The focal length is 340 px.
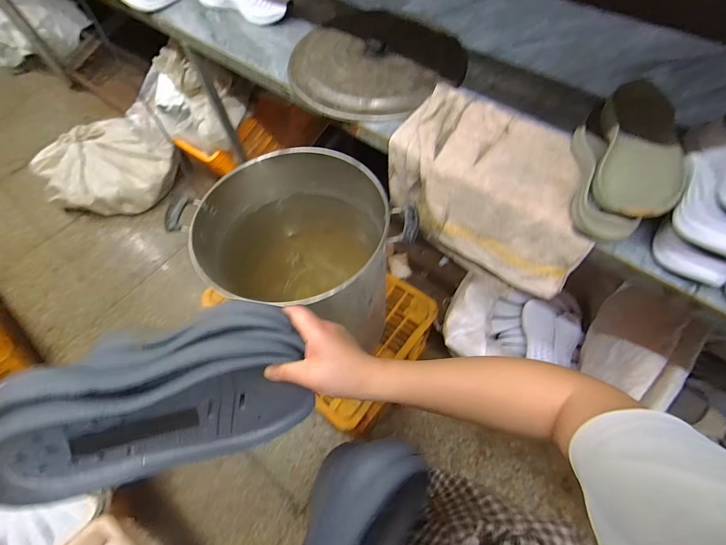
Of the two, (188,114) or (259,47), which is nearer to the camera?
(259,47)

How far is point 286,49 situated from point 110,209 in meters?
1.513

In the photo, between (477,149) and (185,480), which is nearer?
(477,149)

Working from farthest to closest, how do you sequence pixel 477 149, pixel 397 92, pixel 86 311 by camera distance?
1. pixel 86 311
2. pixel 397 92
3. pixel 477 149

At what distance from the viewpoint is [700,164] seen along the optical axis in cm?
48.1

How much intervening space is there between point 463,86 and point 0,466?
2.989 feet

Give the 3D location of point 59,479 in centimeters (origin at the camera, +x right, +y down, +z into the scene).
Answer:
(-28.3, 19.2, 31.8)

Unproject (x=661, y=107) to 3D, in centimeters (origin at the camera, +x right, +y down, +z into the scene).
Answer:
(47.1, -25.9, 53.7)

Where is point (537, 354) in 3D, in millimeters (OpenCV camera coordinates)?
(568, 269, 1113)

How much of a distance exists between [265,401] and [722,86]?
1.029 m

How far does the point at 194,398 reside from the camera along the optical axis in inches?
13.95

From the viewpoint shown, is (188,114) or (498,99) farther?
(188,114)

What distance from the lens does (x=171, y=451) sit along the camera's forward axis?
0.359m

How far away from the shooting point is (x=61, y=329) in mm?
1590

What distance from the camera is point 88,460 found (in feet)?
1.075

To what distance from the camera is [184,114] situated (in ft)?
4.332

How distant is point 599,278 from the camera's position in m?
1.124

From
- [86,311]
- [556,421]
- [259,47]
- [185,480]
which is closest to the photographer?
[556,421]

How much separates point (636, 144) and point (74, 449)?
0.821 meters

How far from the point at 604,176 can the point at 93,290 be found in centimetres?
203.3

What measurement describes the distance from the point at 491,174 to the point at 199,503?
1.423 metres

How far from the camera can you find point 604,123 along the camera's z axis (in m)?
0.584

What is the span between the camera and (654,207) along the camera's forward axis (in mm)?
469
